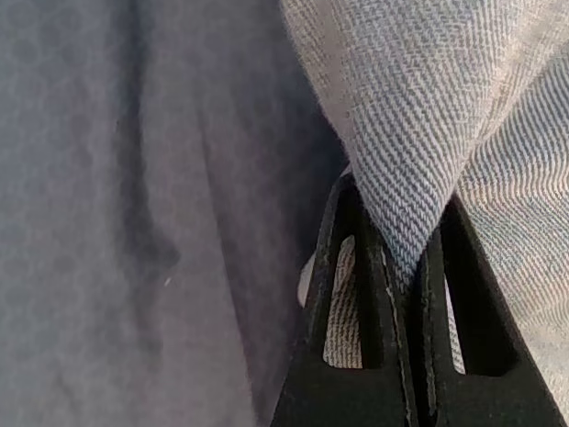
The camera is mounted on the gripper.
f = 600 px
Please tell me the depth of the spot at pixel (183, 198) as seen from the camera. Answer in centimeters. Close to 18.1 centimeters.
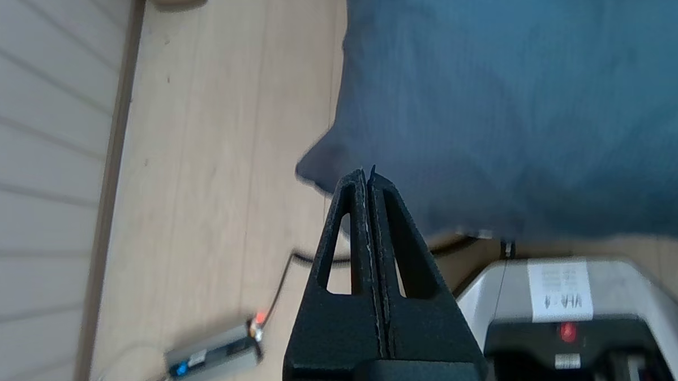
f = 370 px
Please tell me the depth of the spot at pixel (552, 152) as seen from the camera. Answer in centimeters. Close to 38.2 centimeters.
